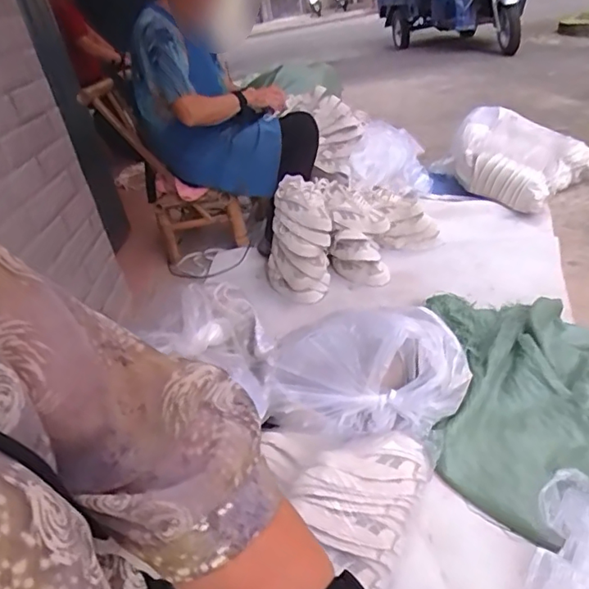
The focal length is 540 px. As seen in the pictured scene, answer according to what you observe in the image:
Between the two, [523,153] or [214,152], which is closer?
[214,152]

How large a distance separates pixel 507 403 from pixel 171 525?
38.14 inches

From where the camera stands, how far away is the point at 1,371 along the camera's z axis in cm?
20.4

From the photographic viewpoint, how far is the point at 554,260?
1.497 m

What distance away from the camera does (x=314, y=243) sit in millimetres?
1451

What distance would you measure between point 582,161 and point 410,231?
0.747 meters

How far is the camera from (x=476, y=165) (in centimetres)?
183.3

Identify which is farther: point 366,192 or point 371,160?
point 371,160

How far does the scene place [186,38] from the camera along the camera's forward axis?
5.350 feet

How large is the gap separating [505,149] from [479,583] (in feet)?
4.993

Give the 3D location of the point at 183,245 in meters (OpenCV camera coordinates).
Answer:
(-0.375, -0.167, 1.818)

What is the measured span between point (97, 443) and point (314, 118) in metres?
1.550

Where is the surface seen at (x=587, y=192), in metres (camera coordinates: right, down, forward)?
(1.064, -0.372, 1.932)

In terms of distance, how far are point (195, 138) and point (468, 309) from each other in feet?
3.056

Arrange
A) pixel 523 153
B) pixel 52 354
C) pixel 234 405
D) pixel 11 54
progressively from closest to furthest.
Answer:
pixel 52 354
pixel 234 405
pixel 11 54
pixel 523 153

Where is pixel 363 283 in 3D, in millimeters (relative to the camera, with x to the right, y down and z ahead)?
(196, -30, 1520)

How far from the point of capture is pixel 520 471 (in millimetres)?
906

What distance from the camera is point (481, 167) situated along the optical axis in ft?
5.989

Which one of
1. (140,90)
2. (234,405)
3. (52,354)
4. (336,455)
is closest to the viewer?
(52,354)

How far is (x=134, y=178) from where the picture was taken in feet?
8.839

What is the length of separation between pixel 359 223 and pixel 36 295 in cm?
136.9

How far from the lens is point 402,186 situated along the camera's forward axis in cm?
181.1

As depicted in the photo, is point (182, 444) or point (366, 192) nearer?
point (182, 444)
